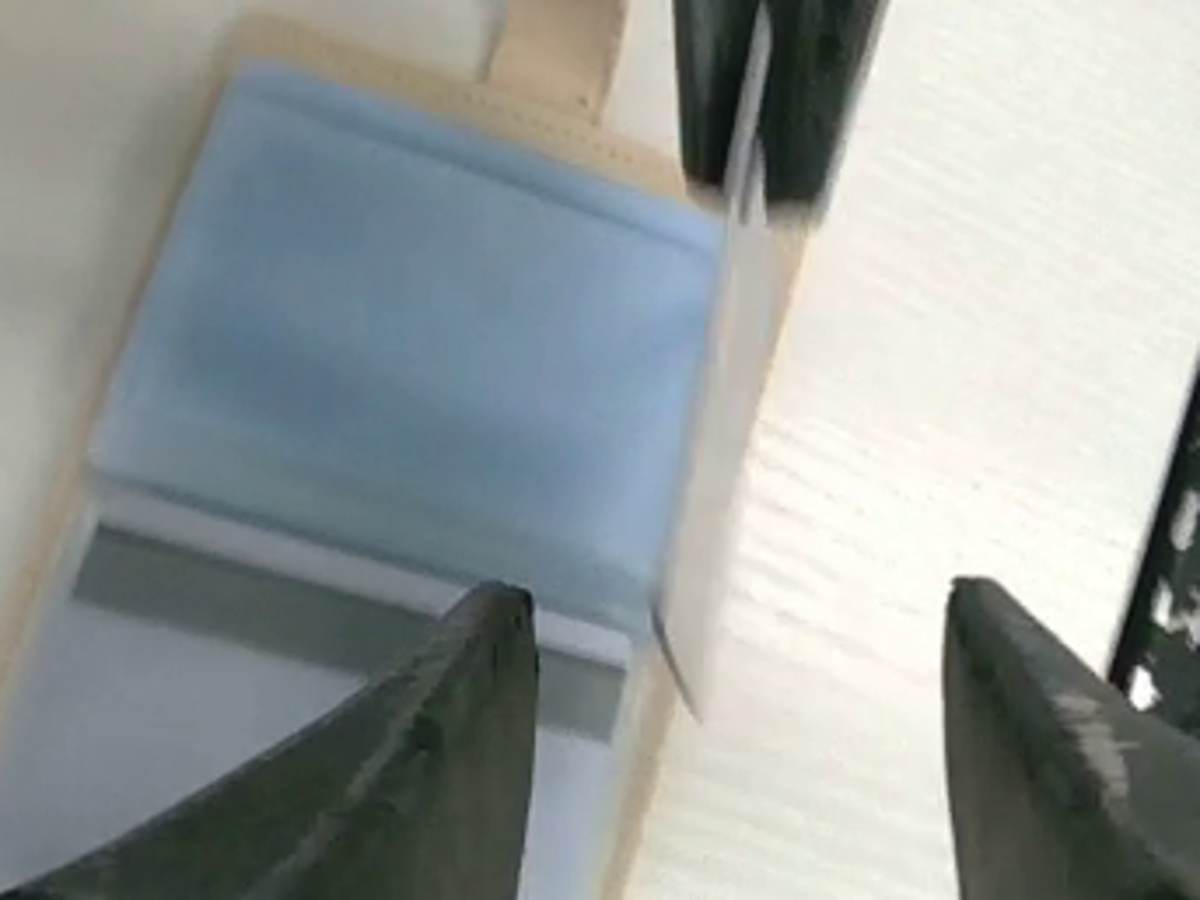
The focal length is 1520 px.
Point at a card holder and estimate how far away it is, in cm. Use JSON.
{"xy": [407, 365], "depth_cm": 24.5}
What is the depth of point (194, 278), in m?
0.240
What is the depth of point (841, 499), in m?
0.267
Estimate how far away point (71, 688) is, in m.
0.226
